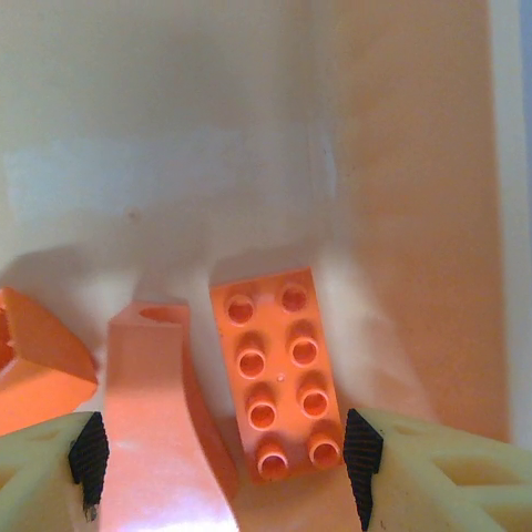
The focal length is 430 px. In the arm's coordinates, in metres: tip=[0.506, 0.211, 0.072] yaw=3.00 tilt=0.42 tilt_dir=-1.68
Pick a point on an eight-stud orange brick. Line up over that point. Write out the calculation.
Eight-stud orange brick: pixel (279, 377)
Going straight down, the gripper lands at: (227, 382)
Error right in the picture: about 0.016 m
Error up in the picture: about 0.001 m
Picture right, in the arm's axes = (cos(yaw), sin(yaw)) = (cos(3.00), sin(3.00)) = (-0.990, 0.141)
Picture up, in the arm's axes = (-sin(yaw), cos(yaw)) = (-0.141, -0.990)
Move = error right * picture right + error up * picture up = 0.016 * (-0.990, 0.141) + 0.001 * (-0.141, -0.990) = (-0.016, 0.001) m
Goal = tip + move = (0.506, 0.211) + (-0.016, 0.001) = (0.490, 0.212) m
Distance to move = sqrt((-0.016)^2 + 0.001^2) = 0.016 m
Already lined up (within 0.02 m)? 0.016 < 0.02, so yes
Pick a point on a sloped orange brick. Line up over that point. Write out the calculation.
Sloped orange brick: pixel (13, 371)
Going straight down, the gripper lands at: (227, 382)
Error right in the picture: about -0.056 m
Error up in the picture: about 0.009 m
Picture right, in the arm's axes = (cos(yaw), sin(yaw)) = (cos(3.00), sin(3.00)) = (-0.990, 0.141)
Picture up, in the arm's axes = (-sin(yaw), cos(yaw)) = (-0.141, -0.990)
Move = error right * picture right + error up * picture up = -0.056 * (-0.990, 0.141) + 0.009 * (-0.141, -0.990) = (0.054, -0.017) m
Goal = tip + move = (0.506, 0.211) + (0.054, -0.017) = (0.560, 0.194) m
Distance to move = sqrt(0.054^2 + (-0.017)^2) = 0.057 m
Already lined up (within 0.02 m)? 0.057 >= 0.02, so no
